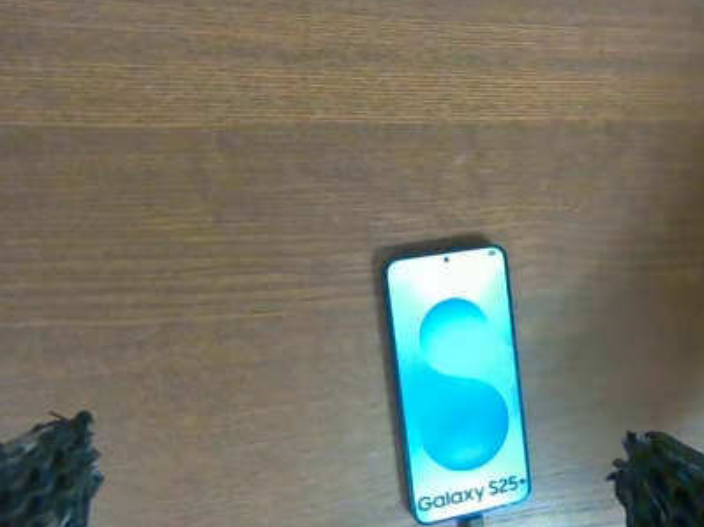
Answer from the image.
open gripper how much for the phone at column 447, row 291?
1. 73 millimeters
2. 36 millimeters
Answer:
1
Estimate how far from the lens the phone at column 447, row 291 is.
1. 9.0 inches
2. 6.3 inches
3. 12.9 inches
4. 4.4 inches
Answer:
3
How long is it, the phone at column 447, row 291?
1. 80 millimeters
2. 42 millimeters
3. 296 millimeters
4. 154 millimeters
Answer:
4
